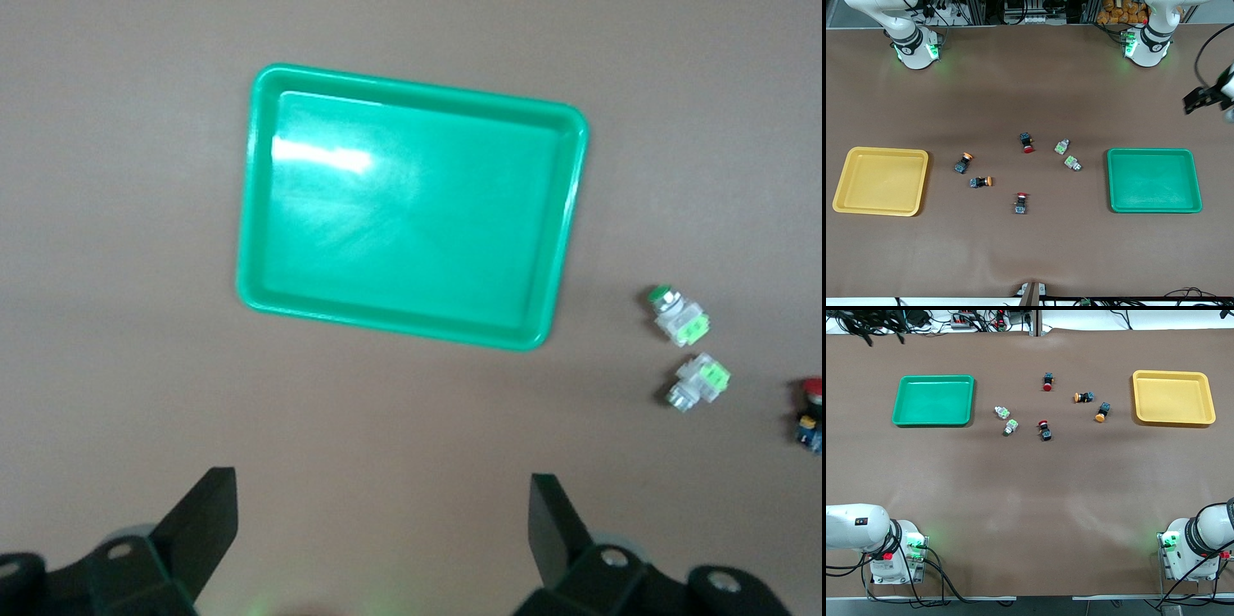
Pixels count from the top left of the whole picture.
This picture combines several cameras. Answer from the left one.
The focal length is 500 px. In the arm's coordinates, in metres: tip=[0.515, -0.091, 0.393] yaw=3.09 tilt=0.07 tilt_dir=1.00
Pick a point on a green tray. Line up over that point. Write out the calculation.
Green tray: pixel (411, 205)
Going straight down, the gripper lands at: (418, 317)
Gap right in the picture ≈ -0.005 m
Gap up in the picture ≈ 0.119 m
Picture right, in the arm's axes = (cos(yaw), sin(yaw)) = (cos(3.09), sin(3.09)) = (-0.999, 0.052)
Picture up, in the arm's axes = (-sin(yaw), cos(yaw)) = (-0.052, -0.999)
Move = gap right * picture right + gap up * picture up = -0.005 * (-0.999, 0.052) + 0.119 * (-0.052, -0.999) = (-0.001, -0.119) m
New position = tip + move = (0.515, -0.091) + (-0.001, -0.119) = (0.514, -0.210) m
Length of the move = sqrt((-0.001)^2 + (-0.119)^2) = 0.119 m
Lined up before moving (within 0.02 m)? 0.119 >= 0.02, so no
